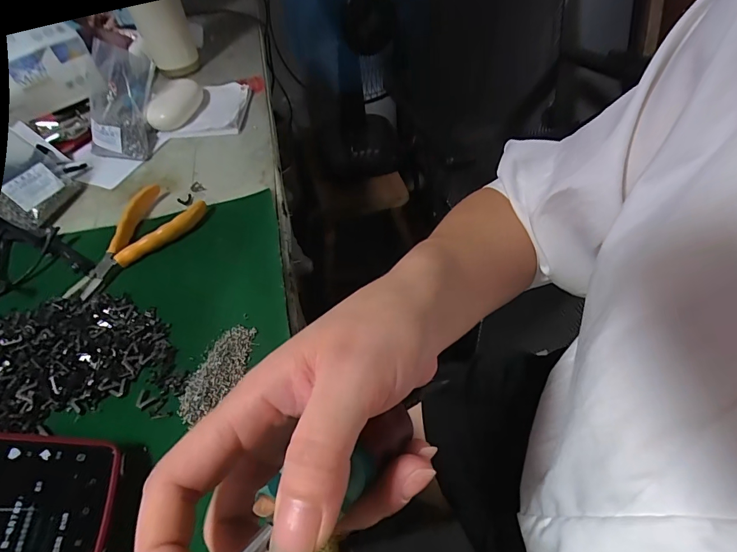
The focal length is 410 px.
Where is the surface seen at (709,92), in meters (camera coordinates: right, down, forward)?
(0.153, -0.082, 0.182)

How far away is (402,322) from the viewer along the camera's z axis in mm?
155

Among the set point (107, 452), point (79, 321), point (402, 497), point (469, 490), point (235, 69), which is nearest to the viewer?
point (402, 497)

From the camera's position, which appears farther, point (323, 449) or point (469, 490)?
point (469, 490)

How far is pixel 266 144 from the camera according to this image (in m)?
0.504

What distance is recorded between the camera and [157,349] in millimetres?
325

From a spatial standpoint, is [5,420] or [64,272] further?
[64,272]

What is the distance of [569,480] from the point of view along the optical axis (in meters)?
0.216

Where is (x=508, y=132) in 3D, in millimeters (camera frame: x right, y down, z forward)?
(504, -515, 1462)

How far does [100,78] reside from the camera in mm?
573

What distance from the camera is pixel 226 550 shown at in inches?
5.86

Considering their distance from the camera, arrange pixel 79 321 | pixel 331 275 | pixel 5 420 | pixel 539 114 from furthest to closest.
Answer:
pixel 539 114 → pixel 331 275 → pixel 79 321 → pixel 5 420

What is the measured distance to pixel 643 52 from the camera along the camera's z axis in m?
1.389

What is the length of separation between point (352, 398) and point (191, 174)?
0.433 m

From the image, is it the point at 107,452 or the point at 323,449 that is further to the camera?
the point at 107,452

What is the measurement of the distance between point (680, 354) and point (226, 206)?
1.325 feet

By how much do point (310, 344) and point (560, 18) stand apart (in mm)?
1552

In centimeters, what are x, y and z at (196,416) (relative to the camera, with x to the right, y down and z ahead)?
(-12.2, 9.9, 28.7)

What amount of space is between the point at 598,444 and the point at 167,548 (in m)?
0.187

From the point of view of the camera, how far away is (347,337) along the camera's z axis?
14.7 centimetres

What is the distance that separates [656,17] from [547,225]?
4.846ft

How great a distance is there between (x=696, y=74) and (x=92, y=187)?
0.556m

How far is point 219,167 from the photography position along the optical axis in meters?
0.483
